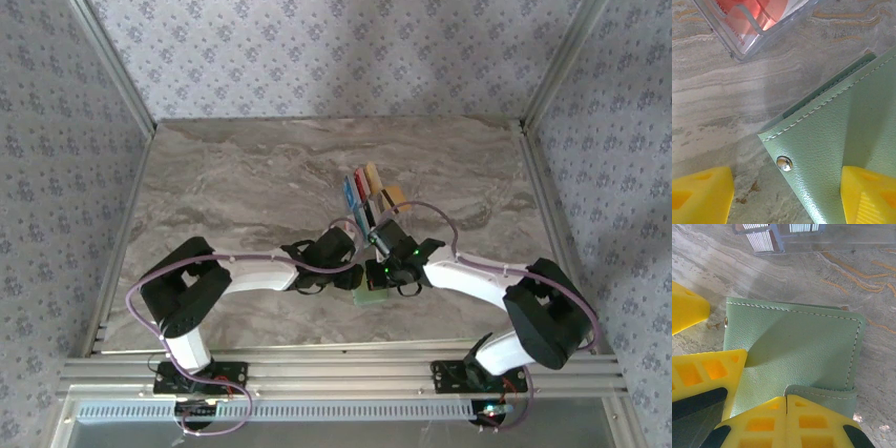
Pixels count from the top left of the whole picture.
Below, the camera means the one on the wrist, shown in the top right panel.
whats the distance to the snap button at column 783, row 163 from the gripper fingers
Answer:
0.8 cm
